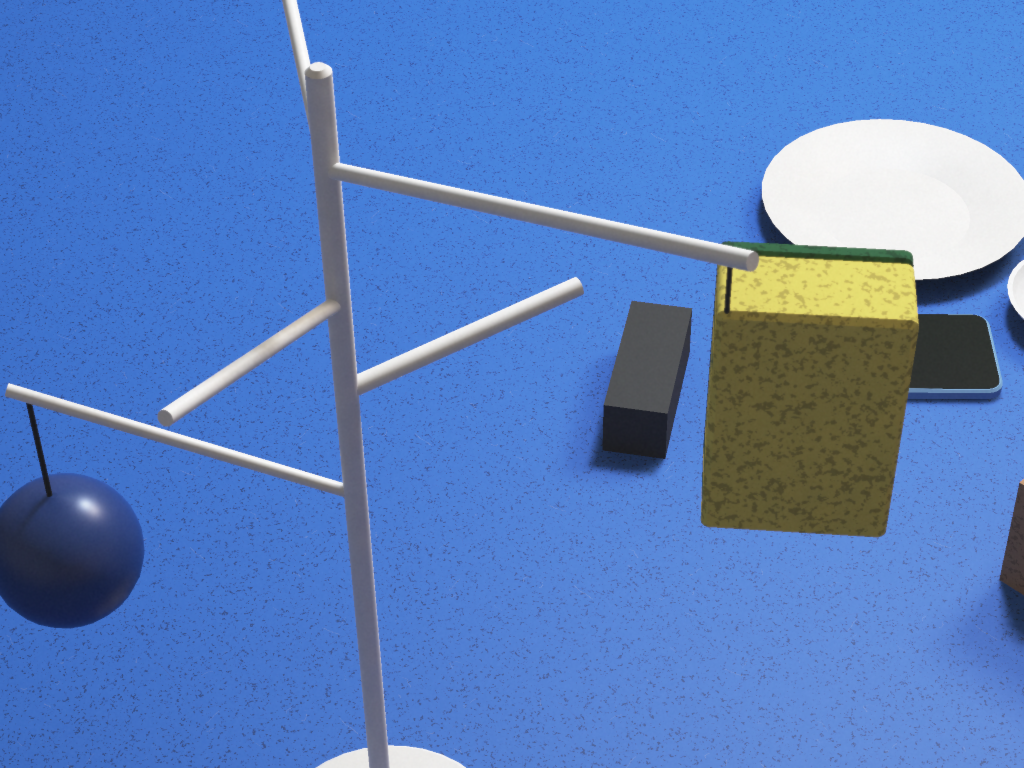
**Question:** what depth is the ball @ [68, 551] at
[A] 1.887 meters
[B] 0.403 meters
[C] 0.872 meters
**Answer:** C

**Question:** Who's farther from the camera here, the point at [25, 632] or the sponge @ [808, 389]?
[A] the sponge @ [808, 389]
[B] the point at [25, 632]
**Answer:** B

**Question:** Work out how far the block @ [647, 380] is from the camera's viewpoint.
[A] 1.230 meters
[B] 0.779 meters
**Answer:** A

**Question:** Guess how far the point at [978, 595] is from the lens.
[A] 0.708 meters
[B] 0.437 meters
[C] 0.269 meters
[D] 1.149 meters
**Answer:** D

**Question:** i need the depth for the point at [557, 759]
[A] 0.631 meters
[B] 1.810 meters
[C] 1.068 meters
[D] 0.372 meters
**Answer:** C

**Question:** How far does the camera sit from the plate @ [898, 194]?
[A] 0.995 meters
[B] 2.014 meters
[C] 0.699 meters
[D] 1.415 meters
**Answer:** D

